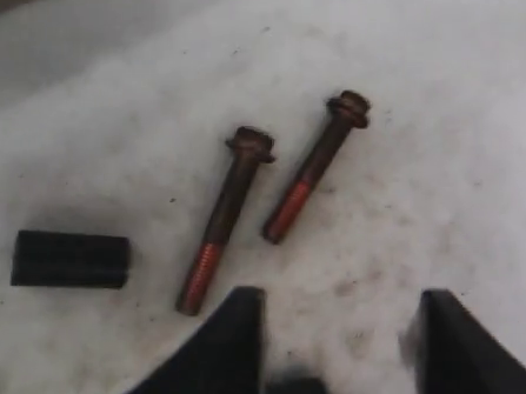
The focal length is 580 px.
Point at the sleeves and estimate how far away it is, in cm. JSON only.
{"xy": [71, 260], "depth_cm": 17.9}
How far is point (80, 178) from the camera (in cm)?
19.6
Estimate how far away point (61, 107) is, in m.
0.195
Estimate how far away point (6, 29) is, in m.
0.189
